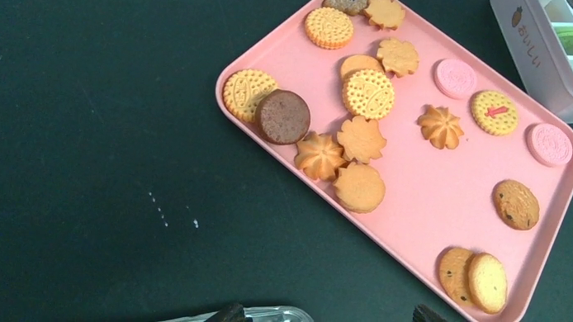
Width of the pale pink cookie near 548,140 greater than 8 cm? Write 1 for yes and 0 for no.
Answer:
0
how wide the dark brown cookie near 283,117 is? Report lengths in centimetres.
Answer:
4.3
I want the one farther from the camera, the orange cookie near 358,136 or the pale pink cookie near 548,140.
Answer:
pale pink cookie
